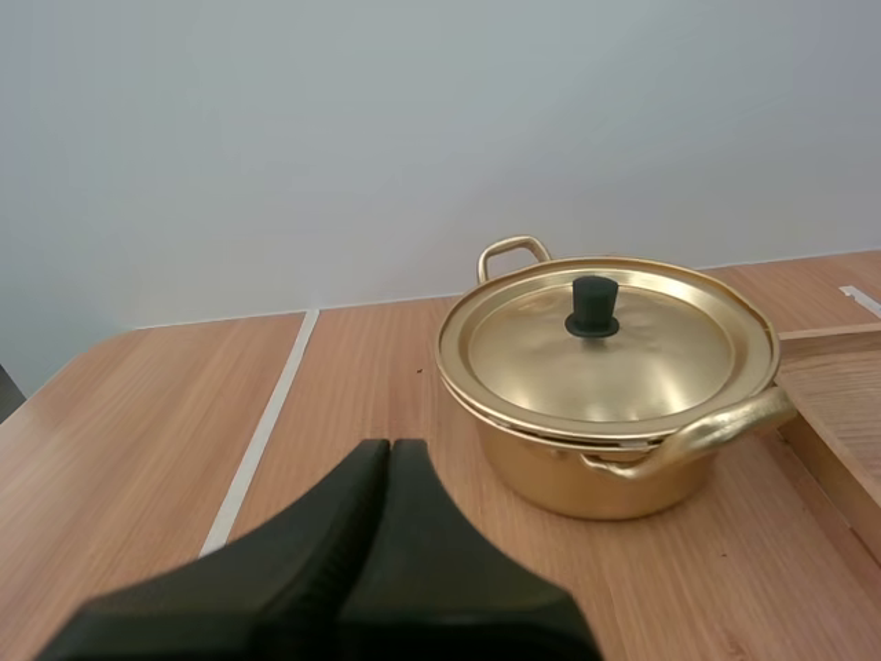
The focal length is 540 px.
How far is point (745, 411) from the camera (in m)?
0.188
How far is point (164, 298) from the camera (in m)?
0.506
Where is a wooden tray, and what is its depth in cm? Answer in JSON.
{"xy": [830, 371], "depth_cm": 32.8}
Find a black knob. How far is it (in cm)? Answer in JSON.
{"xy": [595, 292], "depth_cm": 26.5}
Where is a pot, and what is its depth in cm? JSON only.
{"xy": [603, 372], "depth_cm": 25.0}
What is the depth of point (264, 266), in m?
0.488
